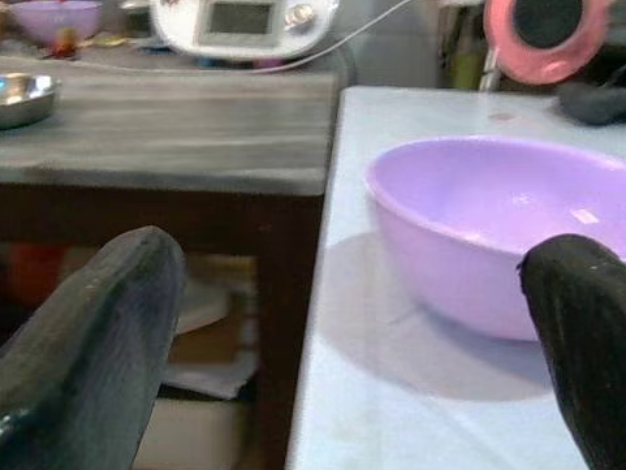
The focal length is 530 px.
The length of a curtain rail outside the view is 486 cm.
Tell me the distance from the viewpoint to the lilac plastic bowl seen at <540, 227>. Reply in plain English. Roughly 10.4 inches from the viewpoint.
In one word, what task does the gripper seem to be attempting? Grasping
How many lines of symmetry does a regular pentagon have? Five lines
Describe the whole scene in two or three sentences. Two dark gripper fingers reach in from the bottom of the view, with a large lilac bowl on a white surface at the right. To the left is a streaky grey counter with a shiny metal bowl at its edge and cluttered shelving below. A white device with a display and a round pink-rimmed object appear in the background.
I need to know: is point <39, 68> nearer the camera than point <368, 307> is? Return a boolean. false
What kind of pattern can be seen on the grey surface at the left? Soft, horizontal streaks
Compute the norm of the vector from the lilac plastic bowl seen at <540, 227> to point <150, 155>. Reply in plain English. roughly 12.4 inches
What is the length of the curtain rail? The curtain rail is 486 cm long.
